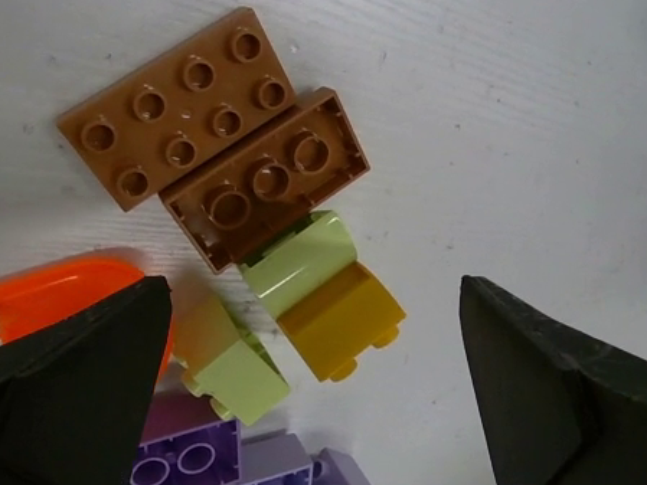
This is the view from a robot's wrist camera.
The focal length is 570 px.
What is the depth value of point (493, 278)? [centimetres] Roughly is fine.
26 cm.
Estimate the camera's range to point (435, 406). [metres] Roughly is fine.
0.28 m.
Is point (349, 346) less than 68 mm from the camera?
Nope.
